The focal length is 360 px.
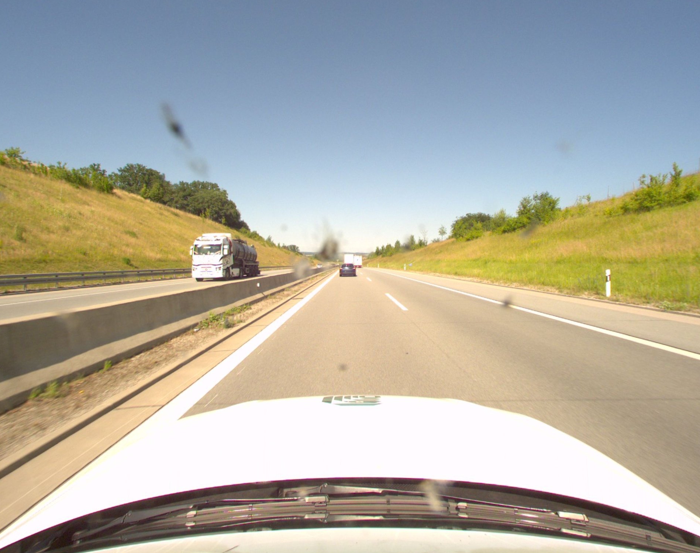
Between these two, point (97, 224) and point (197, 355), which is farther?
point (97, 224)

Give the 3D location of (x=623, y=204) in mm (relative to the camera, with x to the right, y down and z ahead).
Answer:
(20566, -5356, 26951)

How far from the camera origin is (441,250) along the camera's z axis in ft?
214

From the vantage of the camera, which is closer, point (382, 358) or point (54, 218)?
point (382, 358)

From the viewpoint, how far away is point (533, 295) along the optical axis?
15.3 m

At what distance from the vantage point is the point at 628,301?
12.7 m

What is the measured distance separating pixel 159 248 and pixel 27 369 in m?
44.2

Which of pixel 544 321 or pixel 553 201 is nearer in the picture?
pixel 544 321

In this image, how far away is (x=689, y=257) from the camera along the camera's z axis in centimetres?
1452

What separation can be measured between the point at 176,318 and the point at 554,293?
1622cm

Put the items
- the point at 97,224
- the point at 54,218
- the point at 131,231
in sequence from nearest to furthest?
the point at 54,218, the point at 97,224, the point at 131,231

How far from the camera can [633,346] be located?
628cm

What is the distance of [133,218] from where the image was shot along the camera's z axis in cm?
5506

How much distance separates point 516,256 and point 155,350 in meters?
29.9

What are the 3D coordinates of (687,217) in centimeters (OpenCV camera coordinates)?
(1835, -321, 1952)

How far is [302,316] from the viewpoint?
1014 cm

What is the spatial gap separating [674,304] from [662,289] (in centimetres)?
172

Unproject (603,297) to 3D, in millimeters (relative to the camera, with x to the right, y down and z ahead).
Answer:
(9765, 770, 13929)

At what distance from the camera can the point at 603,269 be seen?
58.2 feet

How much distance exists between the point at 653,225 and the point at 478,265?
15646 millimetres

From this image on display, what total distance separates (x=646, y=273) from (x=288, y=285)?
16.6 meters

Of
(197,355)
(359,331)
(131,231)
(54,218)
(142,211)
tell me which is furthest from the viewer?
(142,211)

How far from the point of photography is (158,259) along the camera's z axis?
38902 mm
